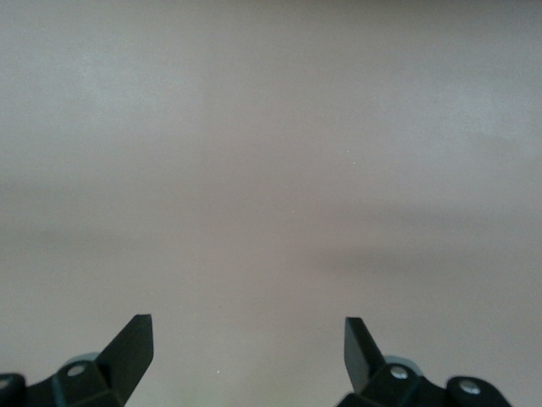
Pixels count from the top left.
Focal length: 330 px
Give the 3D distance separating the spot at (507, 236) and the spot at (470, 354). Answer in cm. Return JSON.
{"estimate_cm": 24.6}

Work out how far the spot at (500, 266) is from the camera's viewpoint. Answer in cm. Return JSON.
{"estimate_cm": 60.3}

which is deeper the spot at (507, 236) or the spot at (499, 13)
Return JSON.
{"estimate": "spot at (507, 236)"}

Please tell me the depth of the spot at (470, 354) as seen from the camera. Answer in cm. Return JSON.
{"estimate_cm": 64.2}

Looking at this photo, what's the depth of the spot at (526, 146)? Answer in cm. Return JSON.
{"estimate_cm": 55.6}

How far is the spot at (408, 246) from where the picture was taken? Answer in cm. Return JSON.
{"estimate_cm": 59.3}

